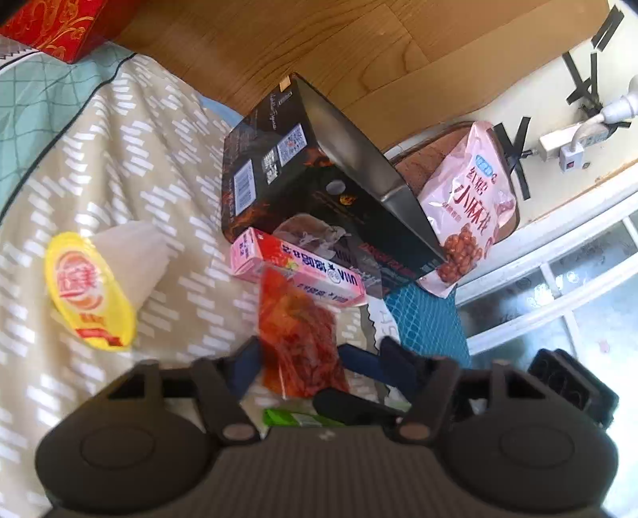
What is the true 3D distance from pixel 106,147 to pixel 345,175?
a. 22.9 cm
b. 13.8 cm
b. 13.8 cm
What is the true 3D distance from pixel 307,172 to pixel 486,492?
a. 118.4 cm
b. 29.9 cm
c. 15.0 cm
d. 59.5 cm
c. 15.0 cm
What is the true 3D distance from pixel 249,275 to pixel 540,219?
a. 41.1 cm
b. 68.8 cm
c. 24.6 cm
b. 68.8 cm
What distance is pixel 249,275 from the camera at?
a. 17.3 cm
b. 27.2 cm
a. 17.3 cm
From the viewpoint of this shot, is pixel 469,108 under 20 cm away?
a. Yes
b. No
b. No
